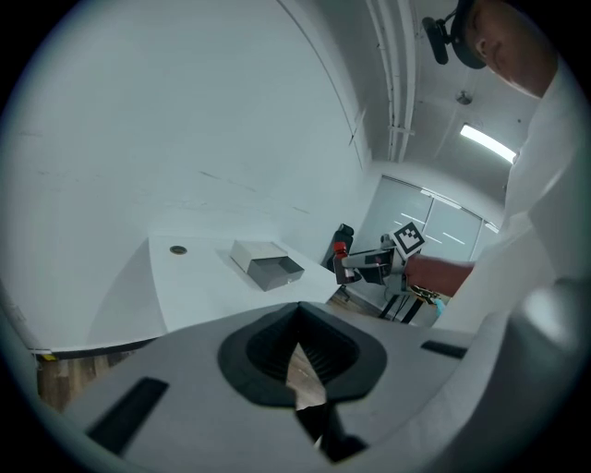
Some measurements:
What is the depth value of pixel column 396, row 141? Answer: approx. 1.46 m
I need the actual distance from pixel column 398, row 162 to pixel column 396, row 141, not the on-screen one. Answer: approx. 0.52 m
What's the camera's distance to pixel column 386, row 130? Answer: approx. 1.71 m
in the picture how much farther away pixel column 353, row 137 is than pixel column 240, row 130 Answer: approx. 0.72 m
